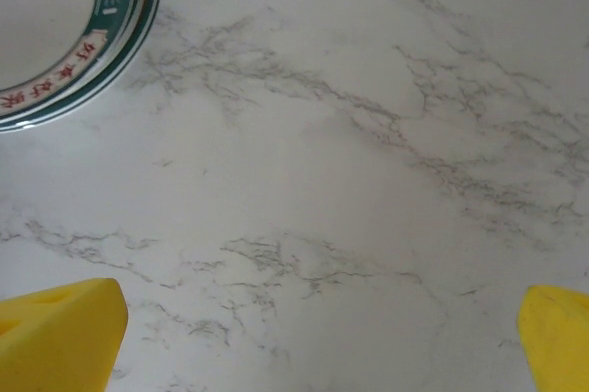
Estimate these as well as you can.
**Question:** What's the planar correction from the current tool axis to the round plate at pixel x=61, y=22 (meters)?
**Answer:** It's 0.172 m to the left and 0.038 m up.

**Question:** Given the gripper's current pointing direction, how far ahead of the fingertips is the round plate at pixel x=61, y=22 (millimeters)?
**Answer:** Roughly 199 mm ahead of the tips.

